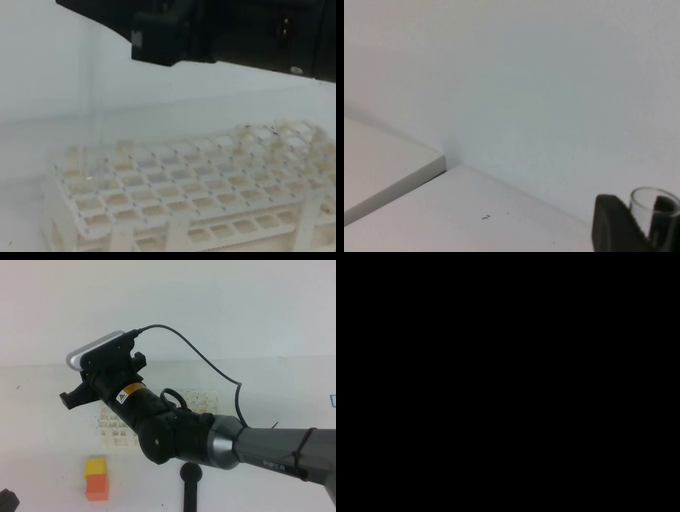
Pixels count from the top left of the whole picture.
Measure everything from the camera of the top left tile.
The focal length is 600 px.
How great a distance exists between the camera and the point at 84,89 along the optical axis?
2.044ft

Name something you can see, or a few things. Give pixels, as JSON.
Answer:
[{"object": "clear glass test tube", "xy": [90, 74]}, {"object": "rack", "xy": [209, 195]}]

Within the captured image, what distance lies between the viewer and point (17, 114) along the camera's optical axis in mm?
617

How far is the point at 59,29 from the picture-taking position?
59.3 cm

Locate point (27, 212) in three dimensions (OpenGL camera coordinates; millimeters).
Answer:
(-116, -72, -498)

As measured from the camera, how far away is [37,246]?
462 millimetres

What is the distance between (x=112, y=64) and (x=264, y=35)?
0.360 metres

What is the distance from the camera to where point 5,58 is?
1.923 feet

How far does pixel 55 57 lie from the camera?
1.982 feet

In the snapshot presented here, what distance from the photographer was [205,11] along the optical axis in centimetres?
29.1

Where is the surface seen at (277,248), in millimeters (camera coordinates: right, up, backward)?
(85, -95, -473)

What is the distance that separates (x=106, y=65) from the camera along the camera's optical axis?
0.628 meters

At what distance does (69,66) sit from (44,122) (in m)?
0.074
